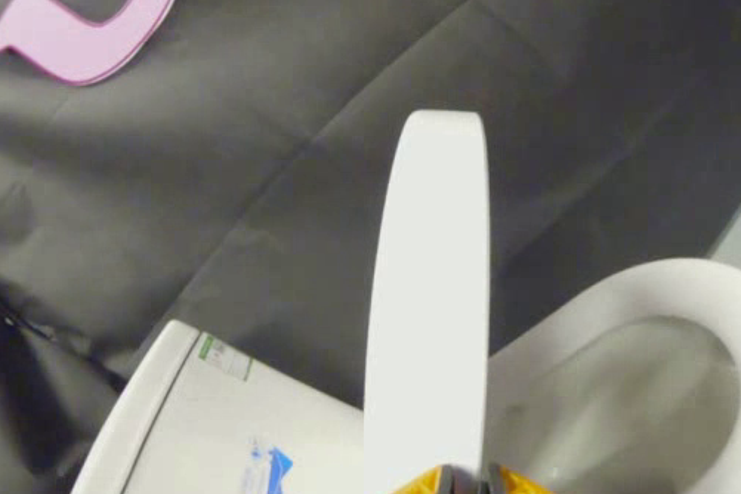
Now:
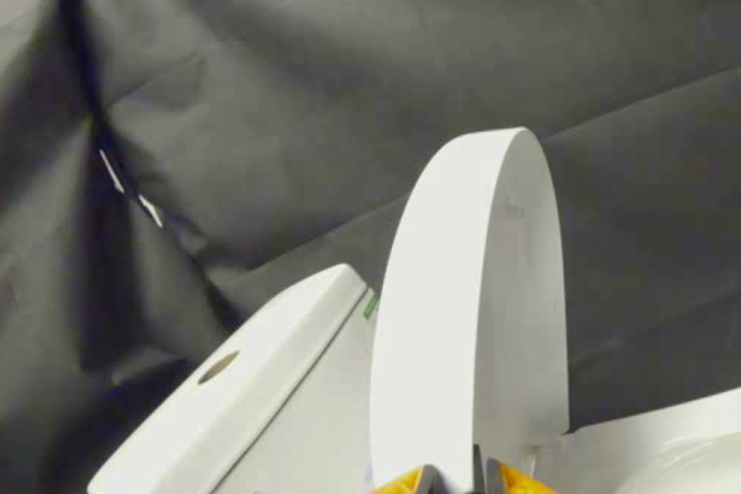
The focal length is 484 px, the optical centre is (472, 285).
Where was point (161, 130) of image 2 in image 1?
[18, 261]
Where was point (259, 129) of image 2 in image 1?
[88, 226]
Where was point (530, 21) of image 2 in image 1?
[255, 39]
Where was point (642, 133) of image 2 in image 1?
[404, 95]
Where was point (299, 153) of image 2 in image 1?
[126, 233]
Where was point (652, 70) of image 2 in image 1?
[387, 33]
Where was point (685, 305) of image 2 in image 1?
[536, 236]
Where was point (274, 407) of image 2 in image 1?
[136, 455]
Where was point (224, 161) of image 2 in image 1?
[75, 264]
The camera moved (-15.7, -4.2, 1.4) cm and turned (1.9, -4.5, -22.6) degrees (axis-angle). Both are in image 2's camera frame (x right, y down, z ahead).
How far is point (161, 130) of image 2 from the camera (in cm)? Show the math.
In image 1: (18, 261)
Lens distortion: too large to triangulate
Depth by eye ≈ 55.7 cm
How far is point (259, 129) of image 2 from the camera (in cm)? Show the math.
In image 1: (88, 226)
Lens distortion: too large to triangulate
Depth by eye ≈ 57.7 cm
